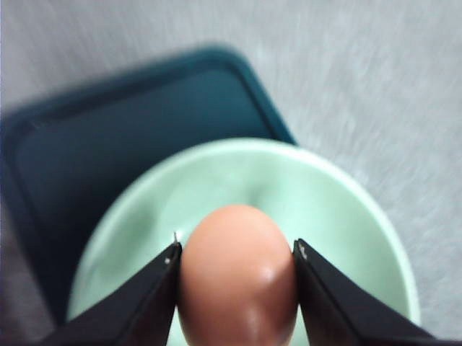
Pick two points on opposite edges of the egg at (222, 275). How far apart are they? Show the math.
Actual span ~ 3.9 cm
Edges: (180, 275), (294, 275)
Span in pixels = 294 - 180 = 114 px
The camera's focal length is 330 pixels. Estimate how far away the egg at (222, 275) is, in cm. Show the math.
Depth = focal length * actual span / span in pixels = 330 * 3.9 / 114 = 11.3 cm
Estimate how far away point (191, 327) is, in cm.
10.6
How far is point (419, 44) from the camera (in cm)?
27.7
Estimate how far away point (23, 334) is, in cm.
15.5
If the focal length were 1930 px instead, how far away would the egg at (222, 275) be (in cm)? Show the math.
Depth = focal length * actual span / span in pixels = 1930 * 3.9 / 114 = 66.0 cm
